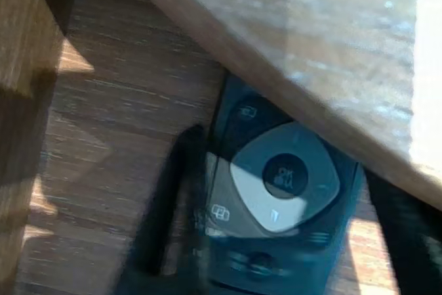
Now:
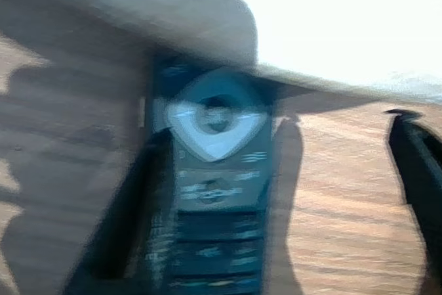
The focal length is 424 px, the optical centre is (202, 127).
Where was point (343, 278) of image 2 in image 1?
out of view
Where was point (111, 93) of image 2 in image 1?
hidden
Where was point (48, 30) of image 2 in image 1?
hidden
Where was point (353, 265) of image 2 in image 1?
out of view
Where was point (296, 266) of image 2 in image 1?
out of view
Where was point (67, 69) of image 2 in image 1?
hidden
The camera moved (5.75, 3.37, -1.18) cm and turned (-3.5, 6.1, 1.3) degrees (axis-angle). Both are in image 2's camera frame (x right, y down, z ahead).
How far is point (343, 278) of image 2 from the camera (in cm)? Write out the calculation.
In image 1: out of view, so can't triangulate
Depth ≈ 19.0 cm
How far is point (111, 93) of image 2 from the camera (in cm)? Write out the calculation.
In image 1: hidden, so can't triangulate
Depth ≈ 16.6 cm
